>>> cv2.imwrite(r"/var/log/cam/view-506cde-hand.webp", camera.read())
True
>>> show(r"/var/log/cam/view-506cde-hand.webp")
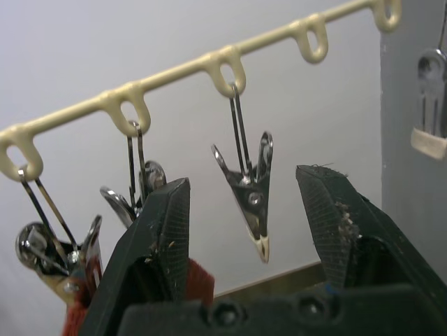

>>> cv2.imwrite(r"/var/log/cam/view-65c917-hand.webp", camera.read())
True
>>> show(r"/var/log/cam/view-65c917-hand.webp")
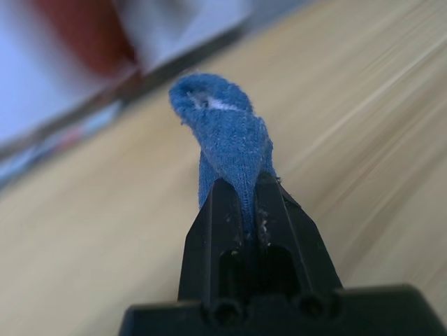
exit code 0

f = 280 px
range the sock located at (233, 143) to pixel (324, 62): 17 cm
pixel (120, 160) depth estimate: 17 cm
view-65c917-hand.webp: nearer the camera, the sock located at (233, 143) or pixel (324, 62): the sock located at (233, 143)
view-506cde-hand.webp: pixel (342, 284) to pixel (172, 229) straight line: 5 cm
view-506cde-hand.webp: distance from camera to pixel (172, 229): 8 cm
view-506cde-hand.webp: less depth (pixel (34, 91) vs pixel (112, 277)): pixel (112, 277)
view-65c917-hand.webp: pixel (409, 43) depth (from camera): 22 cm
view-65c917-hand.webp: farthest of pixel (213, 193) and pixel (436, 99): pixel (436, 99)
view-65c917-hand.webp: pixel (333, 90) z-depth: 19 cm
